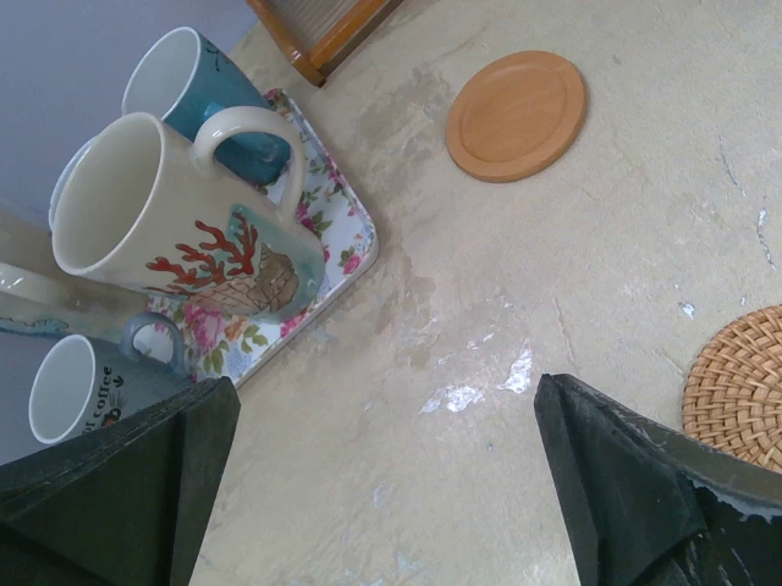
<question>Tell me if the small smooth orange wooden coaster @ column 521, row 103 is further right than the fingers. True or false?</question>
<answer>True.</answer>
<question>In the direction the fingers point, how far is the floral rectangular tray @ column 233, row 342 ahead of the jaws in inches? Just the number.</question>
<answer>6.2</answer>
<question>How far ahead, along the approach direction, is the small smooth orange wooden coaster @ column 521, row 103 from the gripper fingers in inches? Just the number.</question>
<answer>8.8</answer>
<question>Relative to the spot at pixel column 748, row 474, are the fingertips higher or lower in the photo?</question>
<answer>Higher.</answer>
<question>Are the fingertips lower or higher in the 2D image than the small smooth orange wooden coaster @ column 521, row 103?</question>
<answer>Lower.</answer>
